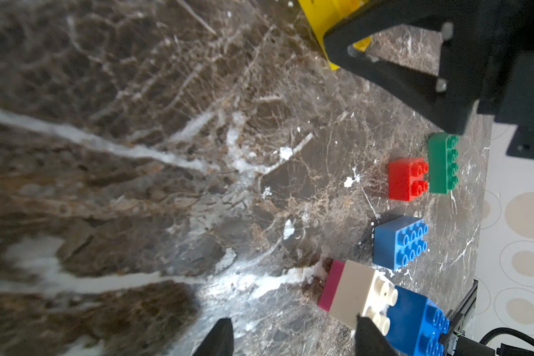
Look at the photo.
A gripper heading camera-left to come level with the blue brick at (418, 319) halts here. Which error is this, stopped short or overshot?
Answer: overshot
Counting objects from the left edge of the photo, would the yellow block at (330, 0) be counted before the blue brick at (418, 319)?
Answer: yes
